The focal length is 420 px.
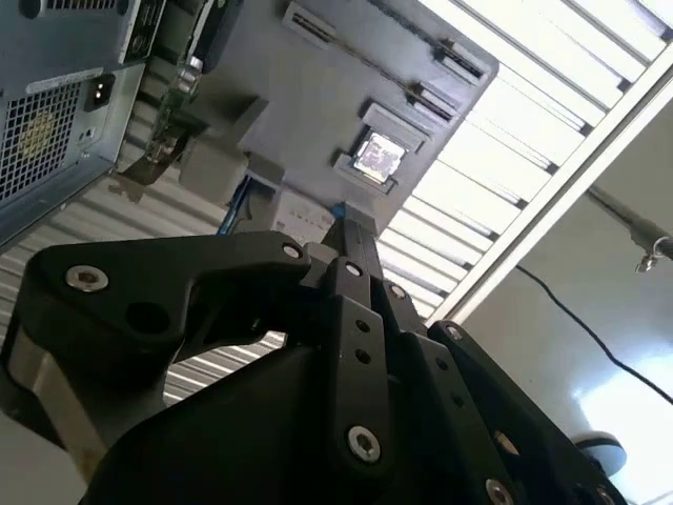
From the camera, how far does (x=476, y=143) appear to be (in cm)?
35.2

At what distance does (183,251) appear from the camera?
0.089 m

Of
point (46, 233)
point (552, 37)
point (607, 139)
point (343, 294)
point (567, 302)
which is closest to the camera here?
point (343, 294)

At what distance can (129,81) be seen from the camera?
312mm

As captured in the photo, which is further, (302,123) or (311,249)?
(302,123)

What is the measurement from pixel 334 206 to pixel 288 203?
5.2 centimetres

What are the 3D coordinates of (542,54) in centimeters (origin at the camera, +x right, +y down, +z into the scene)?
(15.8, -15.1, 31.5)

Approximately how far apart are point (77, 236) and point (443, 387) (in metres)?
0.421

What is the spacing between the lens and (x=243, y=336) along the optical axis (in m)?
0.102

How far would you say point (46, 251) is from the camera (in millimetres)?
71

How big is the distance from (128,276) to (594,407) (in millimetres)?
1974

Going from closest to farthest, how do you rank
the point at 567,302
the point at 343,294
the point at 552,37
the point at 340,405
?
1. the point at 340,405
2. the point at 343,294
3. the point at 552,37
4. the point at 567,302

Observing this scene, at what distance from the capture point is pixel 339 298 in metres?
0.096

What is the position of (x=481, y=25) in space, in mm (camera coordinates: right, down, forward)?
(108, -167, 305)

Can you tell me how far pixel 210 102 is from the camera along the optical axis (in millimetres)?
328

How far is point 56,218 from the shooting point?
1.282 feet

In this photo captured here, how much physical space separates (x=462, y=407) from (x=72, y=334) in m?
0.069

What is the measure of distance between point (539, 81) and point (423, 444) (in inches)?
13.20

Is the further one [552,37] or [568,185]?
[568,185]

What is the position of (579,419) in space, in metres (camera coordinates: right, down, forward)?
(0.982, 0.673, 1.656)

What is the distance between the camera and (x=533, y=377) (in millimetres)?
1490

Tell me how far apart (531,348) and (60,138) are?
4.867 ft

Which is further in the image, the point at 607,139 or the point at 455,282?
the point at 455,282
